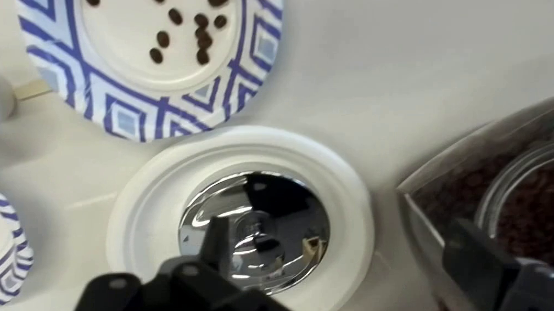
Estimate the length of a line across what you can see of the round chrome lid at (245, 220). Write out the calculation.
Real size ≈ 12.6 cm
Endpoints: (198, 194), (319, 262)
Size in the image = √((319 − 198)² + (262 − 194)²) = 139 px
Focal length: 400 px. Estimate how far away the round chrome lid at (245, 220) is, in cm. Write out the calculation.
Distance = focal length × real size ÷ size in the image = 400 × 12.6 ÷ 139 = 36.3 cm
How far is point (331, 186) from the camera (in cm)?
33.2
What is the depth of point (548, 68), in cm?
30.9
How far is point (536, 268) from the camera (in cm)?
11.6
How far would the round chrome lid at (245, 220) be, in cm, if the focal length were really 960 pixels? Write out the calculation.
Distance = focal length × real size ÷ size in the image = 960 × 12.6 ÷ 139 = 87.0 cm
